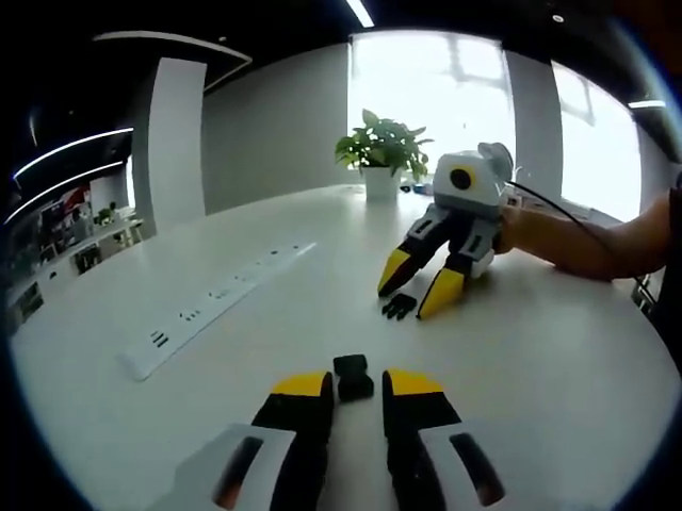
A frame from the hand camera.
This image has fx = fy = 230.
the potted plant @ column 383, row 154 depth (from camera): 0.678 m
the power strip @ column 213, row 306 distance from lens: 0.186 m
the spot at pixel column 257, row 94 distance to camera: 1.996 m
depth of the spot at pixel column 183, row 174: 1.639 m
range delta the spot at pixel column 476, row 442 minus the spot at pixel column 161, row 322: -0.109 m
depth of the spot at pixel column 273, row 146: 2.240 m
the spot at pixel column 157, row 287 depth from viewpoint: 0.212 m
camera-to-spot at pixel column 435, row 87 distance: 1.607 m
